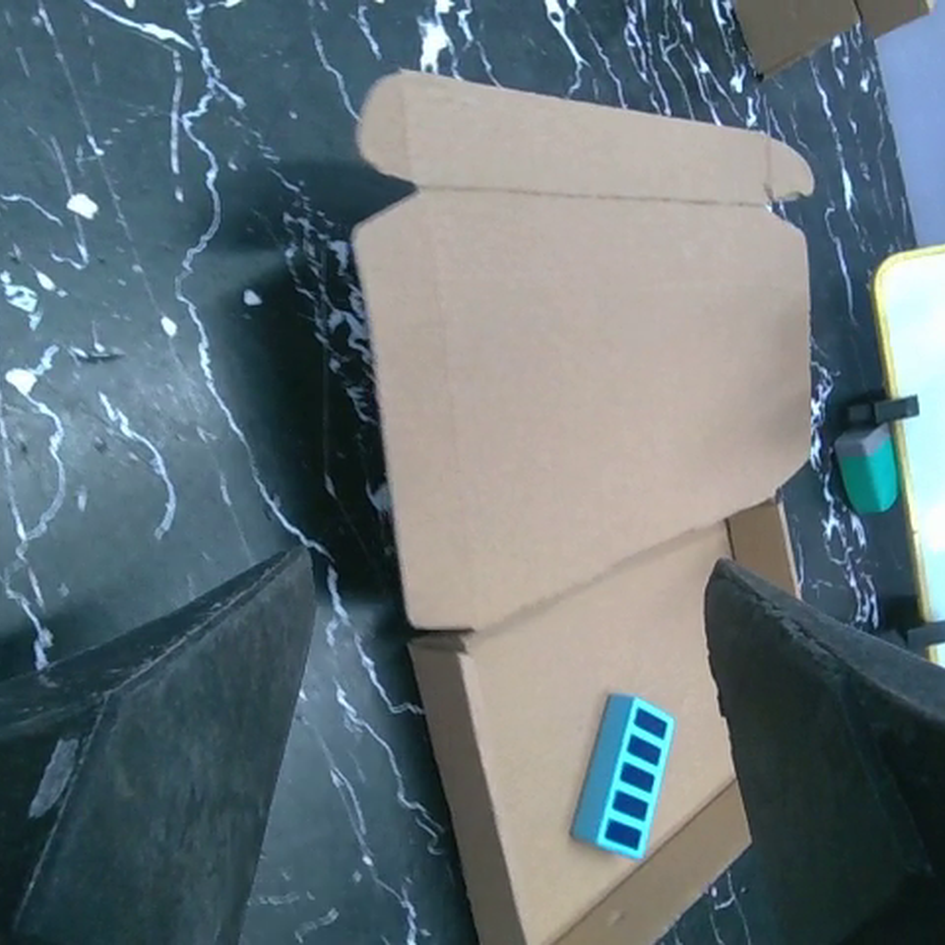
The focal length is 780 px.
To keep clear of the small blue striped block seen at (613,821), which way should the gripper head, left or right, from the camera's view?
Left
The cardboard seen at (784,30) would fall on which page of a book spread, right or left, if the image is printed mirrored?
Left
